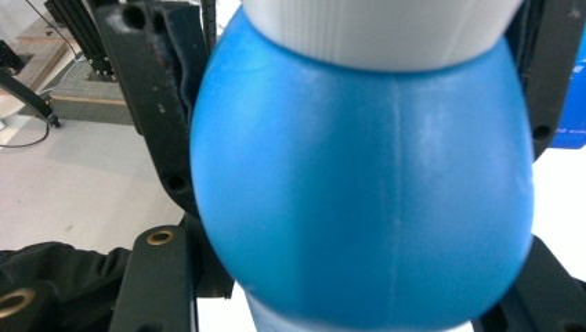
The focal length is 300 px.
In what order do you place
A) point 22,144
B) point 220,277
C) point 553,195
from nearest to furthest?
1. point 220,277
2. point 553,195
3. point 22,144

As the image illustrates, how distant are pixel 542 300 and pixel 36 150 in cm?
159.9

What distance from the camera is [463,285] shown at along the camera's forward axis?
0.203 feet

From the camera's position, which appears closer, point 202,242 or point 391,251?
point 391,251

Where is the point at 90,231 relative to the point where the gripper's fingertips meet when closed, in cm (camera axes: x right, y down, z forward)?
(-68.2, 21.4, 88.2)

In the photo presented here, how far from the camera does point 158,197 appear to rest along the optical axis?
41.93 inches

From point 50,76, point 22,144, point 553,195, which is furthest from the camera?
point 50,76

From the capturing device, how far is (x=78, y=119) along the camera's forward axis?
1313mm

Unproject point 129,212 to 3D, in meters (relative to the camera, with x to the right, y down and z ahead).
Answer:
(-0.565, 0.162, 1.035)

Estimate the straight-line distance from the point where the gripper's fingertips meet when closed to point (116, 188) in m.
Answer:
1.18

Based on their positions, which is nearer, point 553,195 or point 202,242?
point 202,242

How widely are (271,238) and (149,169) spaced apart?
1208 mm

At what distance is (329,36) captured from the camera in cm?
4.8

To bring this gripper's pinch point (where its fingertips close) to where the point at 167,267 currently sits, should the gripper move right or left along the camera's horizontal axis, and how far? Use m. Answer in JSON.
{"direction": "left", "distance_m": 0.041}

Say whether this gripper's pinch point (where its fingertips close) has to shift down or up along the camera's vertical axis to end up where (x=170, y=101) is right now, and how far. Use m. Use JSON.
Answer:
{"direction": "up", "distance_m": 0.021}

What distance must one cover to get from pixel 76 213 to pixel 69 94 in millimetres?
661

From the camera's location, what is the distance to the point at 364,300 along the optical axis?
0.06 meters

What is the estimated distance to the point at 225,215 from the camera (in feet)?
0.21

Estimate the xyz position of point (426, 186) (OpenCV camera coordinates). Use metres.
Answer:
(0.024, 0.004, 0.054)

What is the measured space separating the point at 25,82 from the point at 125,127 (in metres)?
0.65

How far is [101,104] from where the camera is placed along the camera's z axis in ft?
4.46

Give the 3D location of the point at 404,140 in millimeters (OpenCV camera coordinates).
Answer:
(19, -4, 52)

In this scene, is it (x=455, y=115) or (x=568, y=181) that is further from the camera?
(x=568, y=181)

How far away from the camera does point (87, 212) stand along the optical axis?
104.1 centimetres

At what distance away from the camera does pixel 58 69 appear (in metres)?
1.52

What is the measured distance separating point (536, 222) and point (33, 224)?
1343mm

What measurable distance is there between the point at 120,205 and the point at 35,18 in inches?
63.16
